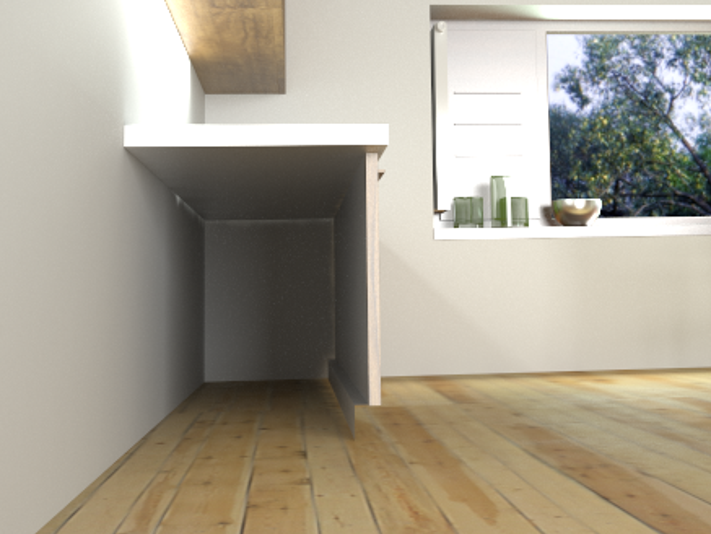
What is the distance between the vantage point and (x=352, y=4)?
694 centimetres

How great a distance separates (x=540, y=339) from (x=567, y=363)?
171mm

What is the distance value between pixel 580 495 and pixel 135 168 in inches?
67.9

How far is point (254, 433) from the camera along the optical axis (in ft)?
13.4

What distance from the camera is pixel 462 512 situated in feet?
8.16

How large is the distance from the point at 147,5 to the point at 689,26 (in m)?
4.04

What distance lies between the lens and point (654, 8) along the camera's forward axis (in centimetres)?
708

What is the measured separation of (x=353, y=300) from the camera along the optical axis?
4659mm

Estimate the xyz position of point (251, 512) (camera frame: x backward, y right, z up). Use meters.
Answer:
(-2.58, -0.18, -0.42)

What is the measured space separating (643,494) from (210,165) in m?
1.88

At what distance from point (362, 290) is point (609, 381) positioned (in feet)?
7.29

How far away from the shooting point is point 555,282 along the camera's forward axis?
6945 millimetres

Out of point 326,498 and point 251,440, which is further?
point 251,440

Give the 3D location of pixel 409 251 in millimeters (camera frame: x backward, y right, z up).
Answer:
(-6917, 258, 75)

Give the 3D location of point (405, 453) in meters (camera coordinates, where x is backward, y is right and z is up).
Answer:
(-3.45, 0.12, -0.43)

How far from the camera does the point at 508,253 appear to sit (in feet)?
22.8

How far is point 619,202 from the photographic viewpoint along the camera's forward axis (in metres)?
7.40

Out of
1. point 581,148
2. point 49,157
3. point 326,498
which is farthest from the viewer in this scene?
point 581,148

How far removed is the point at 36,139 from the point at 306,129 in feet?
4.26

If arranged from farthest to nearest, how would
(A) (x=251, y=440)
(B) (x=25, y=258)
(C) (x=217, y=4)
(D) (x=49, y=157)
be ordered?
(C) (x=217, y=4) → (A) (x=251, y=440) → (D) (x=49, y=157) → (B) (x=25, y=258)

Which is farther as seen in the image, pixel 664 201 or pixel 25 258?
pixel 664 201

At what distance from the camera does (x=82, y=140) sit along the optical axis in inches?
114
